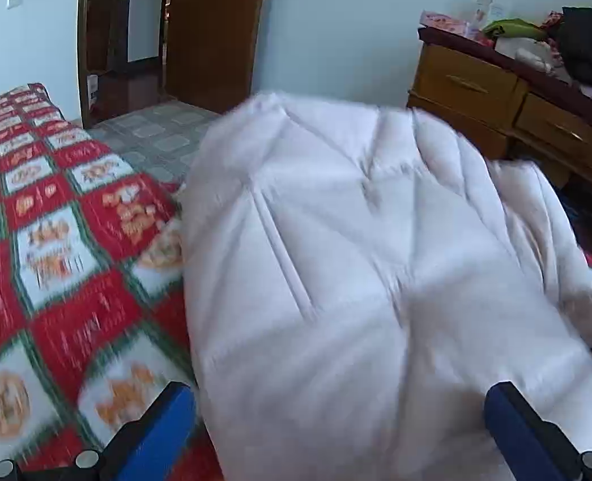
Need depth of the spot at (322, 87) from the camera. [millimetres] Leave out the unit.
1765
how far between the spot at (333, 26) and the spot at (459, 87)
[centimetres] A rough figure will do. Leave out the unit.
101
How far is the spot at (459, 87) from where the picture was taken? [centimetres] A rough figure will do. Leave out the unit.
83
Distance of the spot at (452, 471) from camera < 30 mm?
No.
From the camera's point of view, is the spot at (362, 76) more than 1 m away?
Yes.
